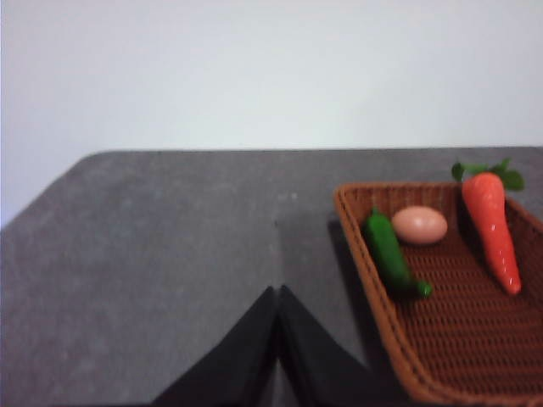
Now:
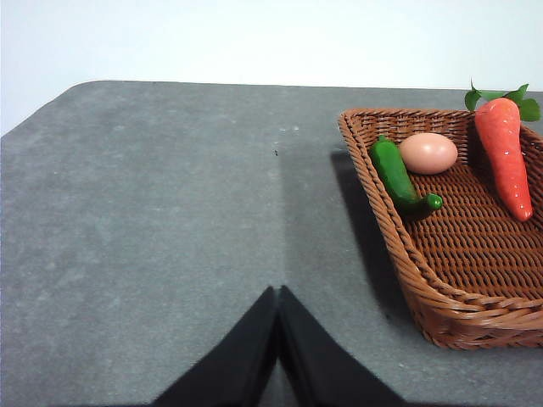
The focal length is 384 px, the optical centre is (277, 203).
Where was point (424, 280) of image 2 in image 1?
[415, 380]
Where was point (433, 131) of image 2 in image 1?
[424, 202]
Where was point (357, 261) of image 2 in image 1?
[356, 342]
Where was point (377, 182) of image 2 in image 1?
[370, 267]
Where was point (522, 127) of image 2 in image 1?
[506, 200]
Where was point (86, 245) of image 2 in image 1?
[97, 332]
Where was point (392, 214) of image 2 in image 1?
[385, 305]
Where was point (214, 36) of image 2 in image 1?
[215, 108]
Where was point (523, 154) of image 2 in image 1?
[509, 227]
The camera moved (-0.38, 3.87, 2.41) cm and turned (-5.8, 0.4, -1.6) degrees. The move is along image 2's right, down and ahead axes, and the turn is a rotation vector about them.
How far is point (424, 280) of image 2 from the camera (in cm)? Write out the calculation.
In image 1: (415, 380)
Lens distortion: small
With the camera's turn undone = (415, 380) rotated by (5.8, -0.4, 1.6) degrees = (402, 338)
Disparity in y = 338 − 280 = 58 px
Pixels from centre = 338 − 203 = 135 px
Depth = (focal length × move down − pixels from centre × move ahead) / disparity = (384 × 3.87 − 135 × 2.41) / 58 = (1486.08 − 325.35) / 58 = 1160.73 / 58 = 20.0 cm
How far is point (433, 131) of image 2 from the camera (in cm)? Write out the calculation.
In image 1: (424, 202)
Lens distortion: small
With the camera's turn undone = (424, 202) rotated by (5.8, -0.4, 1.6) degrees = (422, 167)
Disparity in y = 167 − 131 = 36 px
Pixels from centre = 167 − 203 = -36 px
Depth = (focal length × move down − pixels from centre × move ahead) / disparity = (384 × 3.87 − (-36) × 2.41) / 36 = (1486.08 − (-86.76)) / 36 = 1572.84 / 36 = 43.7 cm
